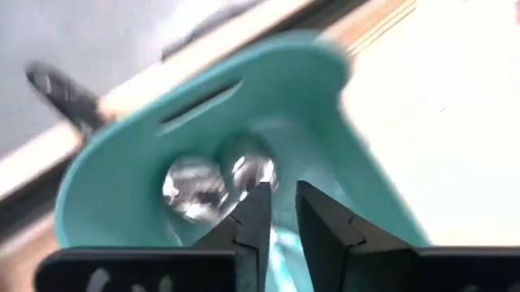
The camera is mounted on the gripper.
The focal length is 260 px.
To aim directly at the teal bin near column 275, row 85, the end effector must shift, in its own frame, up.
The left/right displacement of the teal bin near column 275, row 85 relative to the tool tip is 0.3 centimetres left.
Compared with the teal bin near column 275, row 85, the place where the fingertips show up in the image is lower.
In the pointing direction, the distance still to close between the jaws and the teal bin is 5.0 centimetres.
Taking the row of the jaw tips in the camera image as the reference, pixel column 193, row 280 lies below it.
